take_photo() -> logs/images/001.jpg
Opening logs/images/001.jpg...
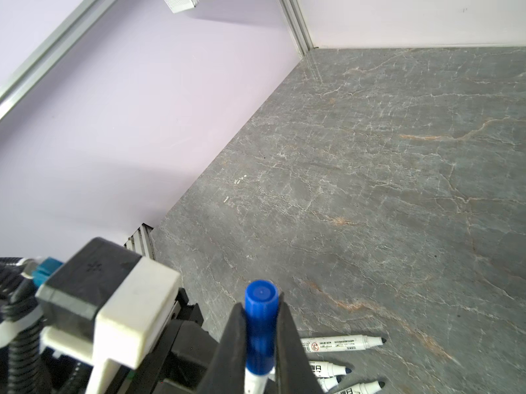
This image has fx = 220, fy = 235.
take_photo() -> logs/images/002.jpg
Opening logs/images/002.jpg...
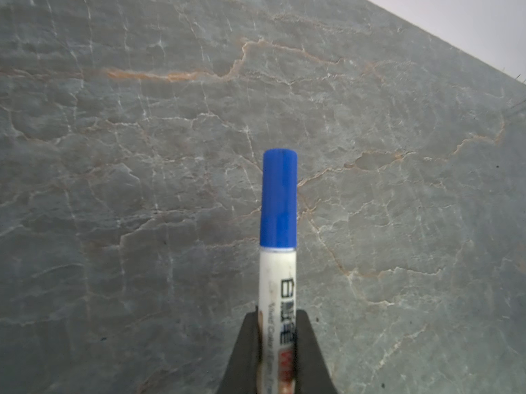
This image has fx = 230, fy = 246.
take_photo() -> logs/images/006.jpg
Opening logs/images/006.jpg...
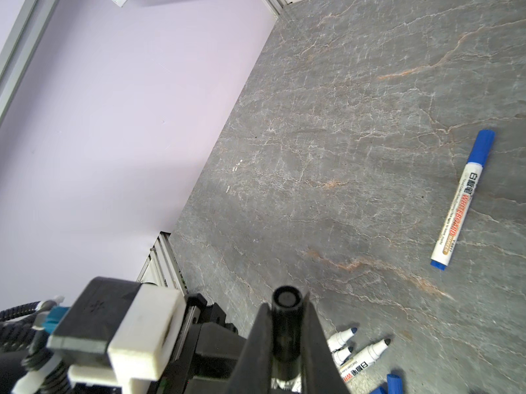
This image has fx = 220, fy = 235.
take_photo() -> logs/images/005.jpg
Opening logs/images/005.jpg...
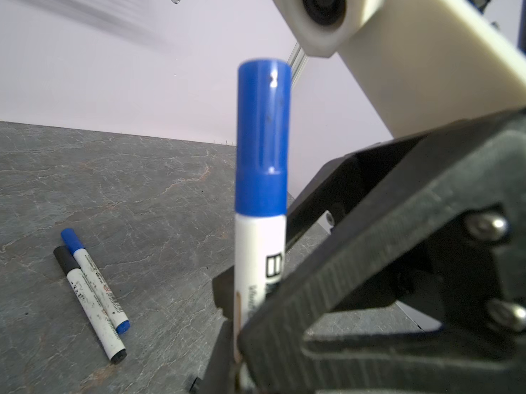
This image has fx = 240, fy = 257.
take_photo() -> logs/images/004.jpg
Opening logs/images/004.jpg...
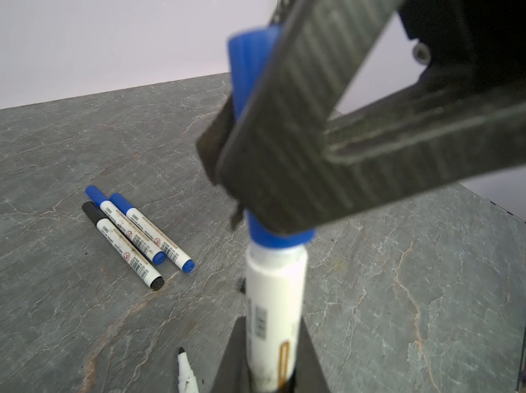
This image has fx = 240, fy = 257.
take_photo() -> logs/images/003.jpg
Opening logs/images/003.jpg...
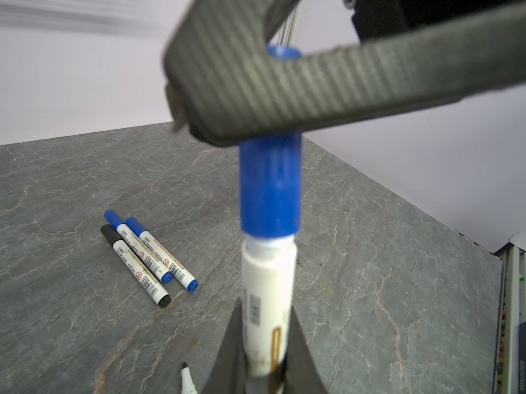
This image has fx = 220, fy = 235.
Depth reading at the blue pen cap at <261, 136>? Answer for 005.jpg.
About 2.1 inches from the camera.

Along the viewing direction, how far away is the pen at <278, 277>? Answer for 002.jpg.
It's 3.2 inches away.

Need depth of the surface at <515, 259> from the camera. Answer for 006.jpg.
Roughly 6.7 inches from the viewpoint.

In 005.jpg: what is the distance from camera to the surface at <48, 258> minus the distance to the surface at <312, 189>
By about 5.7 inches.

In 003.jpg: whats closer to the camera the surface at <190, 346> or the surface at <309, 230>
Going with the surface at <190, 346>.

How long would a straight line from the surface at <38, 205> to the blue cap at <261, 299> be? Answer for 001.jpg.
27.0 inches

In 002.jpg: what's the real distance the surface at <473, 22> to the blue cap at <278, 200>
Around 17.6 inches.

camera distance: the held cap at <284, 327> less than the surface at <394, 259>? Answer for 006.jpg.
yes

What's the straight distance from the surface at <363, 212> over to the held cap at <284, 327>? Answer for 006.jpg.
It's about 9.1 inches.

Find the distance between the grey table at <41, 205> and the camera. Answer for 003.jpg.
About 12.1 inches.

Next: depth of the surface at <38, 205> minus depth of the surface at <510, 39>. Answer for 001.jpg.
The surface at <38, 205> is 6.8 inches farther back.

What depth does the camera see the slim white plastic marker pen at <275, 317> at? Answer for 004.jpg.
Roughly 2.3 inches from the viewpoint.

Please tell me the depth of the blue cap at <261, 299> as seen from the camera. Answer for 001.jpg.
3.3 inches or so.

